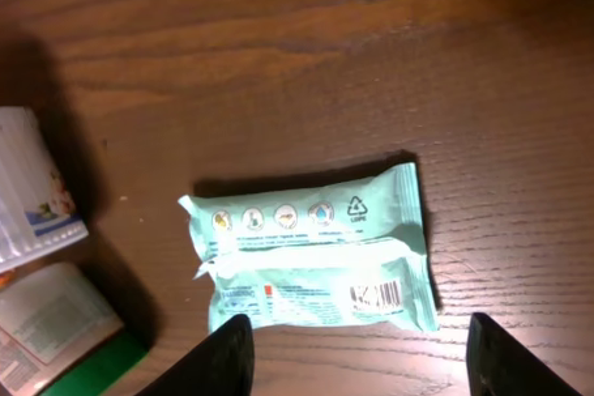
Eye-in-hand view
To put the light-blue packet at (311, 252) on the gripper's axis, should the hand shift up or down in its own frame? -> You'd move down.
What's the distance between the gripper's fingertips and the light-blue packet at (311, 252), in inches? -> 4.7in, roughly.
